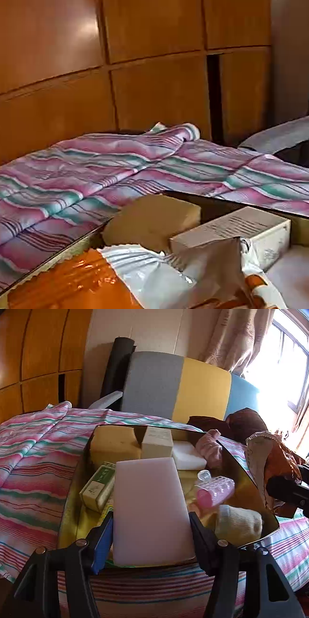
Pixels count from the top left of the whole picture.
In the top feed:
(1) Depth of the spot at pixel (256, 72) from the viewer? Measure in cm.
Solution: Around 140.6cm.
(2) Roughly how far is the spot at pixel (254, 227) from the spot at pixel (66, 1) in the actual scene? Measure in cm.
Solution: Close to 84.9cm.
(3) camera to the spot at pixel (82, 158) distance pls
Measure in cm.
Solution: It's 74.8cm away.
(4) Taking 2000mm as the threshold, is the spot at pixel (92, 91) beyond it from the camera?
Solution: No
